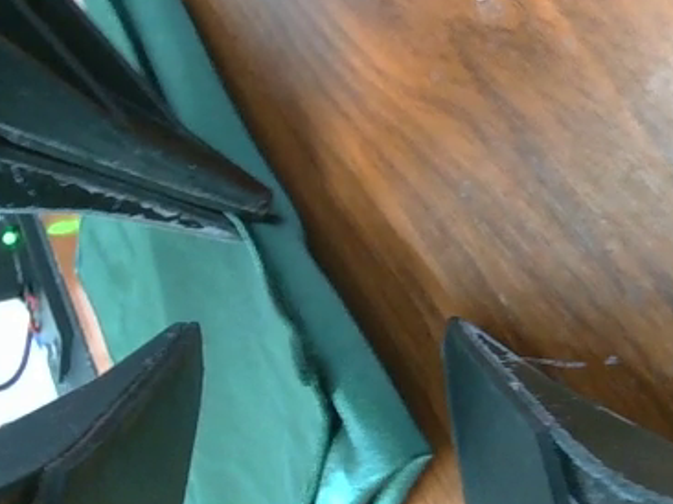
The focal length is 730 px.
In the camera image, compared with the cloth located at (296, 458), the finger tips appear higher.
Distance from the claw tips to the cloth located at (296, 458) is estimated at 79 millimetres.
